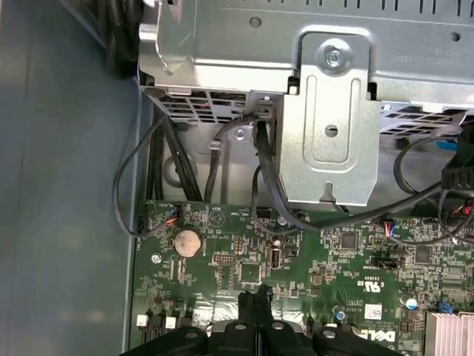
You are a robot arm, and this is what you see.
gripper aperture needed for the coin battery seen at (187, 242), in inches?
Approximately 0.8 in.
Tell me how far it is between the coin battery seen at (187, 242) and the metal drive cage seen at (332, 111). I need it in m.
Roughly 0.138 m.
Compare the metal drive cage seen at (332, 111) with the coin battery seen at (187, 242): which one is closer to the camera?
That's the metal drive cage.
